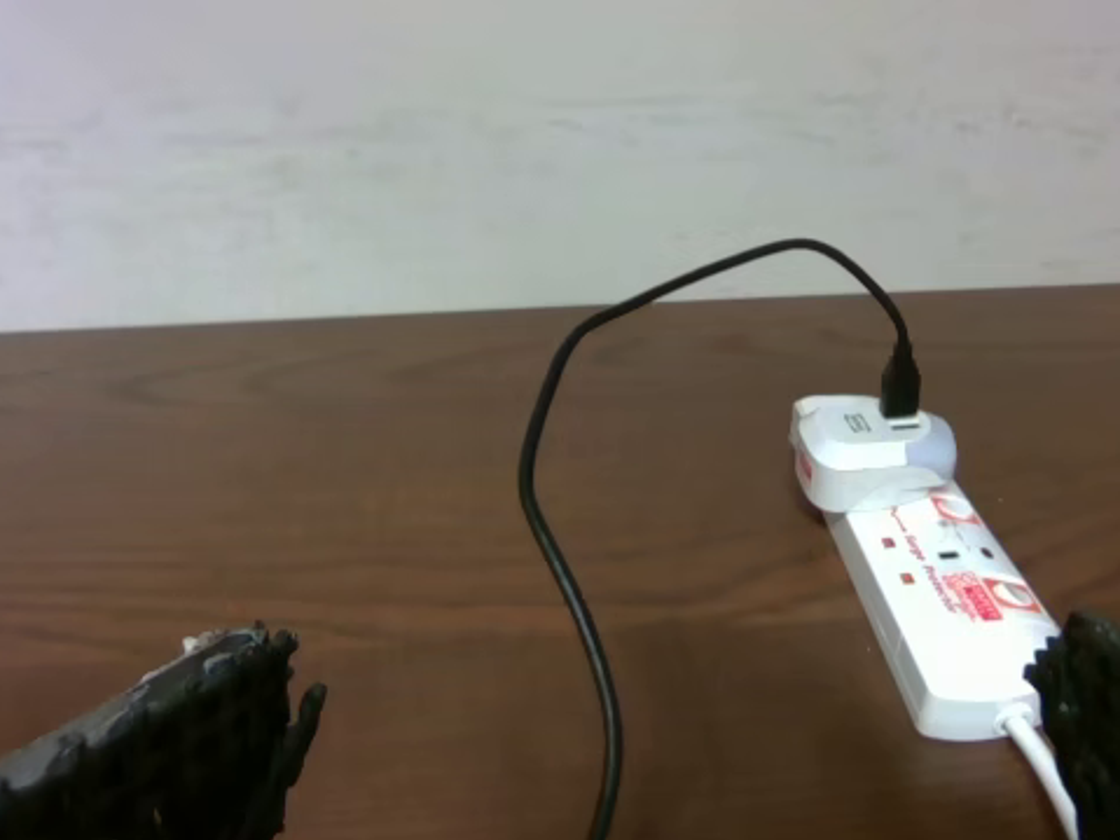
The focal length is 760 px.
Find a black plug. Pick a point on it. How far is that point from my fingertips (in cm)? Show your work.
Where the fingertips would meet: pixel (648, 696), depth ≈ 9.5 cm
Black plug: pixel (899, 377), depth ≈ 34.2 cm
Forward = object depth - fingertip depth = 34.2 - 9.5 = 24.7 cm
Right of the fingertips ≈ 11.3 cm
Down from the fingertips ≈ -5.3 cm
Straight-line distance = sqrt(forward^2 + right^2 + down^2) = sqrt(24.7^2 + 11.3^2 + (-5.3)^2) = 27.7 cm
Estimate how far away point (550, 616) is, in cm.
32.8
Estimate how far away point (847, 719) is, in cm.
27.9
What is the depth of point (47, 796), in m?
0.061
